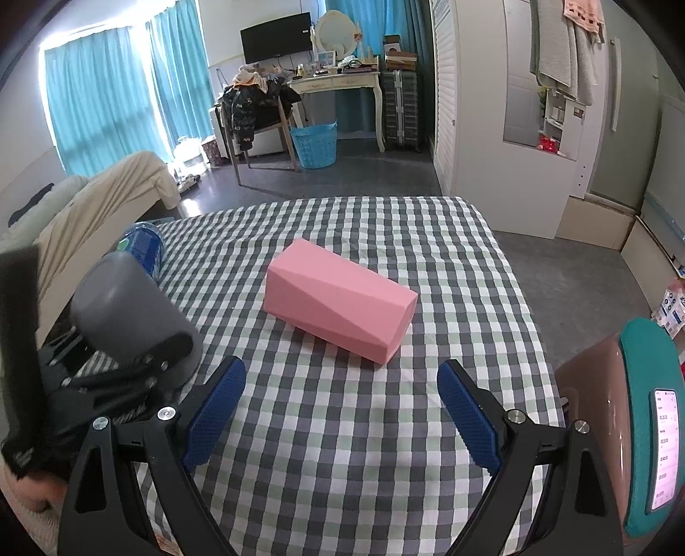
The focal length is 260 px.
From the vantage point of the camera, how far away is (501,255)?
0.248m

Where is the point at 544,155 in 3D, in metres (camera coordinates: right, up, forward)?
(0.841, 0.550, 0.755)

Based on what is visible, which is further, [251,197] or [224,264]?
[251,197]

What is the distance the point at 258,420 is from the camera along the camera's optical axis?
0.160 m

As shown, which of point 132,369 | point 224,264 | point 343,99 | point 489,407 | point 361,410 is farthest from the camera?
point 343,99

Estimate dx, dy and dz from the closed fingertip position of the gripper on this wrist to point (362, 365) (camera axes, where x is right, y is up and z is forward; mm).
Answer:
(13, -19, 56)

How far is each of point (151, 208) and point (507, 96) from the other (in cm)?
200.7

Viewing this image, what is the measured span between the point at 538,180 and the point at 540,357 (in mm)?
1101

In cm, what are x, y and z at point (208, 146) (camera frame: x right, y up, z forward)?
(-143.8, 151.7, 226.7)

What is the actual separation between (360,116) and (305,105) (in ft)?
1.773

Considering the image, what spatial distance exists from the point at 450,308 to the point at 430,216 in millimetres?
143

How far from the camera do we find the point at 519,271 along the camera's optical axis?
2.989 feet

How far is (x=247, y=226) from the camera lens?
13.33 inches

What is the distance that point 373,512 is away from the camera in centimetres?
11.1

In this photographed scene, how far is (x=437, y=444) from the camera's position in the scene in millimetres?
137

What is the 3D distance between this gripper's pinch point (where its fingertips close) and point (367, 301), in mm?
43

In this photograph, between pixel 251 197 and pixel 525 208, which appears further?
pixel 251 197

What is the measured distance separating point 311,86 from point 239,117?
0.769 metres

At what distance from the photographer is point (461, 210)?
309mm

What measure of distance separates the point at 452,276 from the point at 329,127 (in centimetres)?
184.0

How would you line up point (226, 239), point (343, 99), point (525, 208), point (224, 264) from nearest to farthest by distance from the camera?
point (224, 264) < point (226, 239) < point (525, 208) < point (343, 99)

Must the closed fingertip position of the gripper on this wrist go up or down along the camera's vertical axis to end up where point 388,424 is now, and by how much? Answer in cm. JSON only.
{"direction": "down", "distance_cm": 5.1}

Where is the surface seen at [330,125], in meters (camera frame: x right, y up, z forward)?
(-0.092, 1.199, 1.690)

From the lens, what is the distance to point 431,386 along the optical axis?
0.545 ft

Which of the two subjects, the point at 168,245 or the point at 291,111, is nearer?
the point at 168,245

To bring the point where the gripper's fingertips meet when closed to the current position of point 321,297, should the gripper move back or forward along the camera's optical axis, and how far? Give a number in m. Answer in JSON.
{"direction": "forward", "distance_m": 0.036}

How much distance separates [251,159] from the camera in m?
2.266
